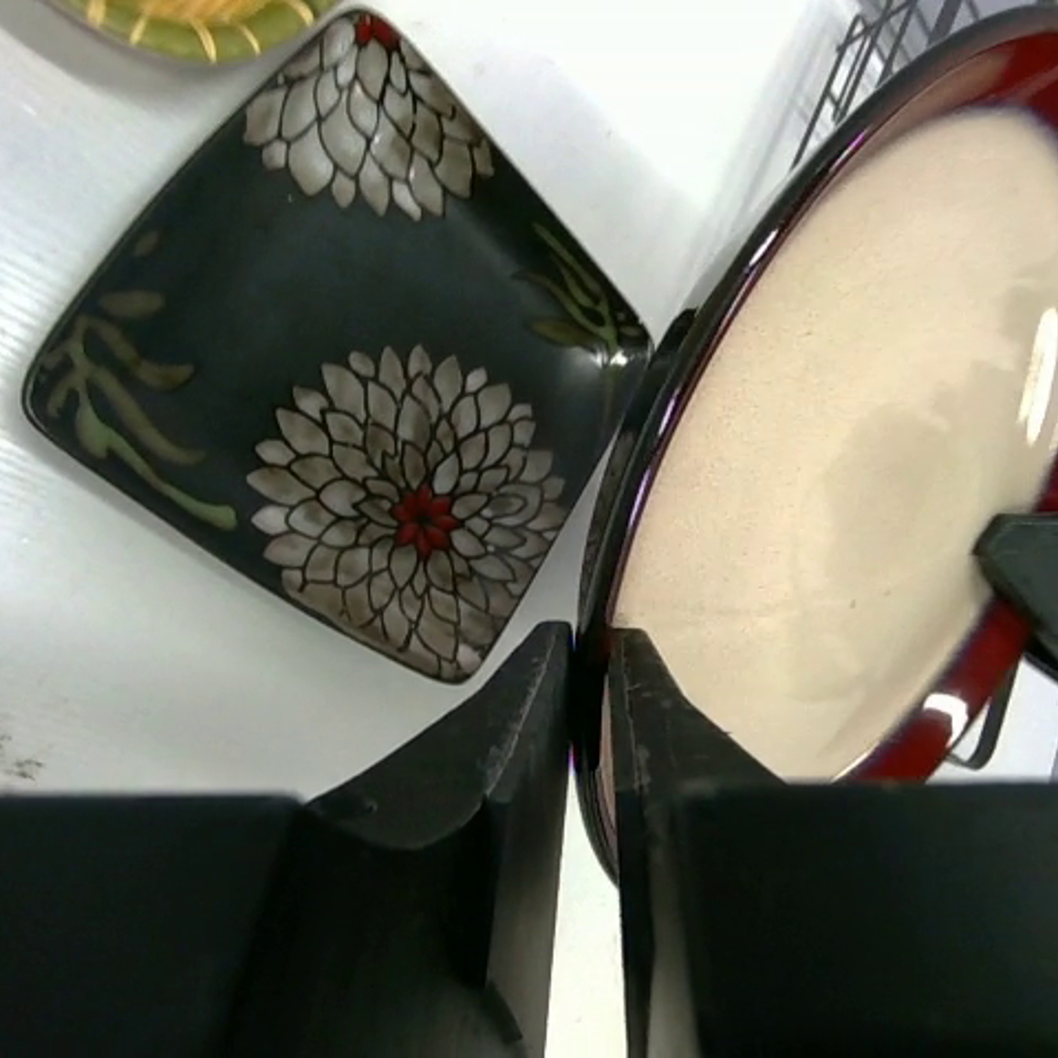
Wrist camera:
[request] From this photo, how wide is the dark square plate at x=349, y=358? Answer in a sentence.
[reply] The width across the dark square plate at x=349, y=358 works out to 195 mm.
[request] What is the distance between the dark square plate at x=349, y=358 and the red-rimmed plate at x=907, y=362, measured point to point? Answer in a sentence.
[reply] A straight line from the dark square plate at x=349, y=358 to the red-rimmed plate at x=907, y=362 would be 211 mm long.
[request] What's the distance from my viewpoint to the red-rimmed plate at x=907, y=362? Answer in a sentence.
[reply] Seen from the camera, the red-rimmed plate at x=907, y=362 lies at a depth of 212 mm.
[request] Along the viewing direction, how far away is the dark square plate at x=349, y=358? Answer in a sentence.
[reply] The distance between the lens and the dark square plate at x=349, y=358 is 327 mm.
